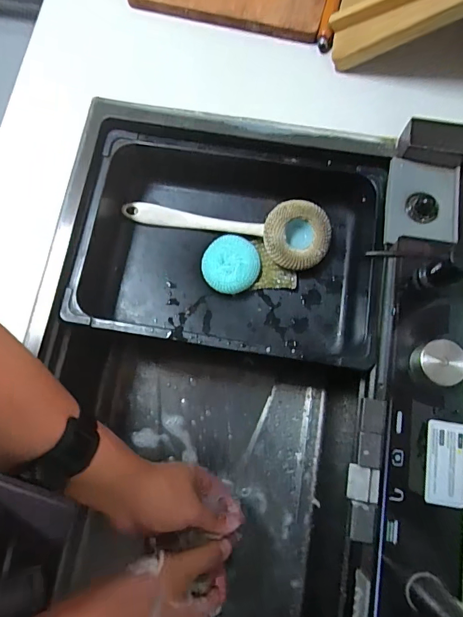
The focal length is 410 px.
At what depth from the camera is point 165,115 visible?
49.9 centimetres

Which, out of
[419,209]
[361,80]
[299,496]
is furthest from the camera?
[299,496]

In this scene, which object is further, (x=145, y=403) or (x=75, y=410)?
(x=145, y=403)

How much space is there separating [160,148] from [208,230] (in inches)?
4.71

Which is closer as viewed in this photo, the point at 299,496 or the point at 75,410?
the point at 75,410

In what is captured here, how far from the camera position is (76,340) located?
0.605m

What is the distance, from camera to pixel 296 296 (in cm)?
54.4

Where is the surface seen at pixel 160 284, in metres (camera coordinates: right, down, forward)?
(-0.095, -0.032, 0.553)

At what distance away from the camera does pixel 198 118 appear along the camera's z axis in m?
0.498

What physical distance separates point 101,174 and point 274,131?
0.699 feet

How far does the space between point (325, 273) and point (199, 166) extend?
8.47 inches

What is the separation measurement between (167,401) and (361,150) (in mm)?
430

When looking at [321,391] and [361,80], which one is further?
[321,391]

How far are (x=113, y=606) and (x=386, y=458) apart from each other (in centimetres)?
26.7

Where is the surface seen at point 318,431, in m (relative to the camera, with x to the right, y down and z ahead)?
(0.125, 0.177, 0.591)

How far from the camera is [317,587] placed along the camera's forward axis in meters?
0.585

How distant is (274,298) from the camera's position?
21.44 inches

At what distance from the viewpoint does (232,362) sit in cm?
63.0

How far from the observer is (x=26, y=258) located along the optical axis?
857mm

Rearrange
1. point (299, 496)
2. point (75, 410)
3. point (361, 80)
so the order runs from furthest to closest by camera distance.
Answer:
point (299, 496) → point (361, 80) → point (75, 410)

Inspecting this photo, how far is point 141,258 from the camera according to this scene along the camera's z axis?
560 millimetres

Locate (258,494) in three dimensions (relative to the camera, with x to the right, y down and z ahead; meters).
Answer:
(0.039, 0.265, 0.588)

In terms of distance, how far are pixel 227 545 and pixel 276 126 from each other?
0.476m
